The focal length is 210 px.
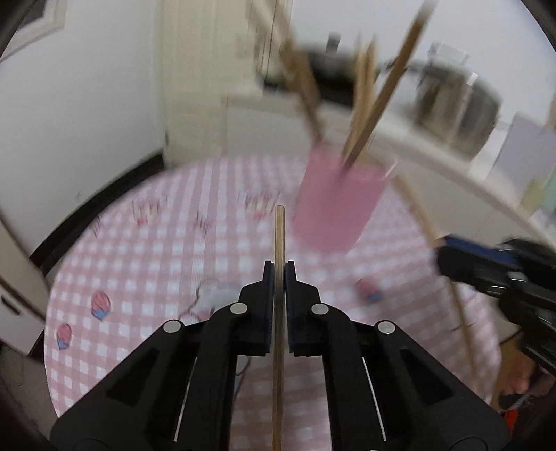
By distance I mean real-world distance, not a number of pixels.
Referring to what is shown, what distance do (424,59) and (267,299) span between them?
0.964 m

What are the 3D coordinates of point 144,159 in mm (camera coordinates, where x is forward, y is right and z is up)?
(1368, -1031, 420)

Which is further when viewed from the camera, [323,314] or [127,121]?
[127,121]

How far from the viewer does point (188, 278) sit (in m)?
0.185

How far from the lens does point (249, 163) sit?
351 mm

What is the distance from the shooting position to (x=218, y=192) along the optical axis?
0.286 m

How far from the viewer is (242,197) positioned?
11.17 inches

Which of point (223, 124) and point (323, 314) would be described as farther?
point (223, 124)

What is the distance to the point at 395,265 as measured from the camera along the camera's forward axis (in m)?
0.226

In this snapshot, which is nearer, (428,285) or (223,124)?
(428,285)

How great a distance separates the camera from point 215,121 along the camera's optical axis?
1.139 m

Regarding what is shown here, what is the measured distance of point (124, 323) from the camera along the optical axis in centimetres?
13.6

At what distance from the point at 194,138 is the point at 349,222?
136.1 cm

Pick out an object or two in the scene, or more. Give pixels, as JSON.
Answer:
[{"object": "single bamboo chopstick", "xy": [279, 239]}]

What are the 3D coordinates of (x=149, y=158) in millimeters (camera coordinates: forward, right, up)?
(1411, -1014, 439)

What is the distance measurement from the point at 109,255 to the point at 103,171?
1.366m

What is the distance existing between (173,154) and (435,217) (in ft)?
5.418

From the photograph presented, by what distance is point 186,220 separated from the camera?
240 mm
